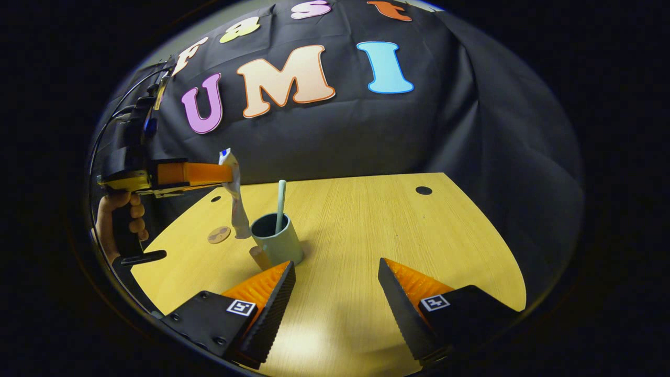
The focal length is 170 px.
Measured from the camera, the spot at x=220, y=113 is 19.8 inches away.
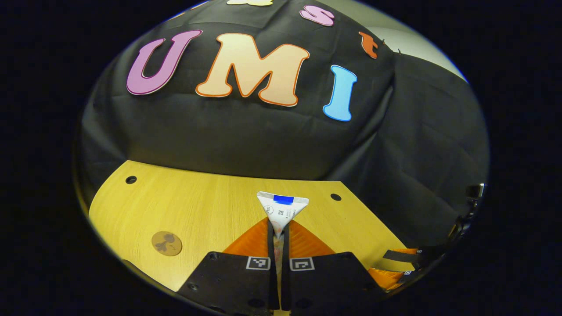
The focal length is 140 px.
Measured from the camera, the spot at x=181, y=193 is 14.3 inches away.
